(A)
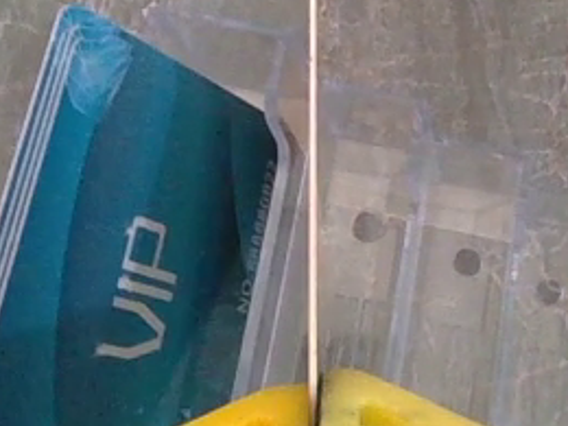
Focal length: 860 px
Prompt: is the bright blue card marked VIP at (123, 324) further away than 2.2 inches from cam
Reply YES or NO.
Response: YES.

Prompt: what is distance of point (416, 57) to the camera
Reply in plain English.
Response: Looking through the camera, point (416, 57) is about 9.3 inches away.

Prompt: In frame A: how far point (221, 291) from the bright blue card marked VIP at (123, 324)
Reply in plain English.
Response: The estimated distance from the bright blue card marked VIP at (123, 324) to point (221, 291) is 0.8 inches.

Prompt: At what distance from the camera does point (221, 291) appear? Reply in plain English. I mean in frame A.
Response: The distance from the camera to point (221, 291) is 5.6 inches.

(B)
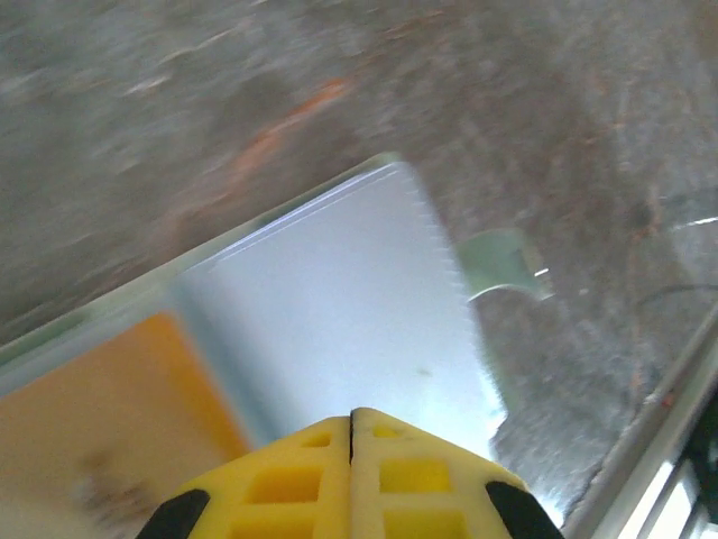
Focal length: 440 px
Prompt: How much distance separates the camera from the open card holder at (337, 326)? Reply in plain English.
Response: The depth at the open card holder at (337, 326) is 5.0 inches.

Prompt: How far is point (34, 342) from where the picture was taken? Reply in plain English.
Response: The distance between the lens and point (34, 342) is 3.5 inches.

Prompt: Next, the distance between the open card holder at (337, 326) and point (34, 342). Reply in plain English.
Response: From the open card holder at (337, 326) to point (34, 342) it is 2.8 inches.

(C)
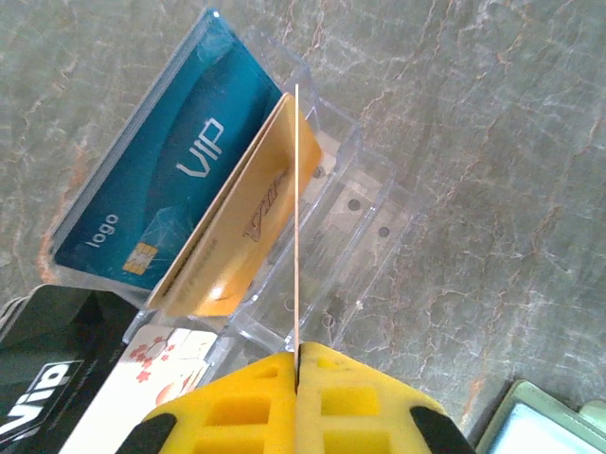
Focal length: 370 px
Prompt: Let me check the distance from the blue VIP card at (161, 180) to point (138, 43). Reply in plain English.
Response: distance from the blue VIP card at (161, 180) to point (138, 43) is roughly 6.1 inches

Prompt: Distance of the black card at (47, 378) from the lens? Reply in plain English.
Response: The black card at (47, 378) lies at roughly 4.7 inches from the camera.

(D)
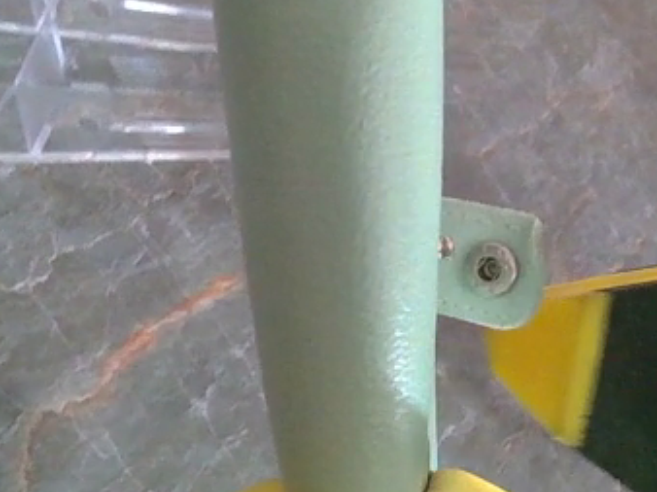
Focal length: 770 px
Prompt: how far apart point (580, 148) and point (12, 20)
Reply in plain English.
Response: The 3D distance between point (580, 148) and point (12, 20) comes to 11.8 inches.

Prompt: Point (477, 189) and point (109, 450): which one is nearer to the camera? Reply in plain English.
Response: Out of point (477, 189) and point (109, 450), closest to the camera is point (109, 450).

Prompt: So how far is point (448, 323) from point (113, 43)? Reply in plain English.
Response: A string stretched from point (448, 323) to point (113, 43) would measure 6.1 inches.

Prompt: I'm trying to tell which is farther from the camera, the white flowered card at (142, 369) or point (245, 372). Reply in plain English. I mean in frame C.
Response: Of the white flowered card at (142, 369) and point (245, 372), the one with the larger depth is the white flowered card at (142, 369).

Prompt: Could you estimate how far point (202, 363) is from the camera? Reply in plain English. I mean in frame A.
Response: The estimated depth of point (202, 363) from the camera is 5.5 inches.

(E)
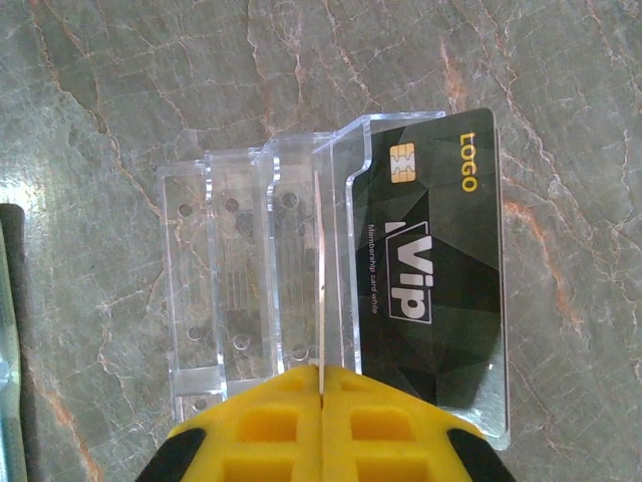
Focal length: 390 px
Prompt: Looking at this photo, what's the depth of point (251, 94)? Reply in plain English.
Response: The depth at point (251, 94) is 7.7 inches.

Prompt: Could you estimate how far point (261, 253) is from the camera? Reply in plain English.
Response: Seen from the camera, point (261, 253) lies at a depth of 7.8 inches.

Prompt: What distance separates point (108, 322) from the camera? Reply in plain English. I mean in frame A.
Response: Point (108, 322) has a depth from the camera of 5.0 inches.

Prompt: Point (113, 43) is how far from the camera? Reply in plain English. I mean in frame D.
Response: In camera coordinates, point (113, 43) has a depth of 9.5 inches.

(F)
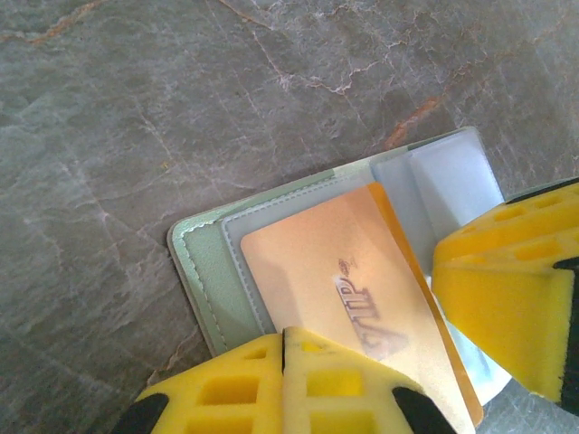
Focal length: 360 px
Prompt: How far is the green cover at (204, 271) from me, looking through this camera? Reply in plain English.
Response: The green cover at (204, 271) lies at roughly 3.6 inches from the camera.

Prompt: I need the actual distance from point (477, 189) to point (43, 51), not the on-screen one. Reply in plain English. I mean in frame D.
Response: Going straight from point (477, 189) to point (43, 51) covers 7.5 inches.

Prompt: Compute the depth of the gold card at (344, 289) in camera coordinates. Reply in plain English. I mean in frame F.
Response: The depth of the gold card at (344, 289) is 4.2 inches.

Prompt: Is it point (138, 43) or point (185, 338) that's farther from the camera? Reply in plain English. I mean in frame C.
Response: From the camera's viewpoint, the farther of point (138, 43) and point (185, 338) is point (138, 43).

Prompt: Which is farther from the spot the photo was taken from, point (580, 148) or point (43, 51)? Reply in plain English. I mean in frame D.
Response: Between point (580, 148) and point (43, 51), the one lying at greater depth is point (580, 148).

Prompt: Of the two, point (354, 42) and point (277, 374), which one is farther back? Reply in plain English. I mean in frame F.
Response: Measured from the camera, the farther of point (354, 42) and point (277, 374) is point (354, 42).

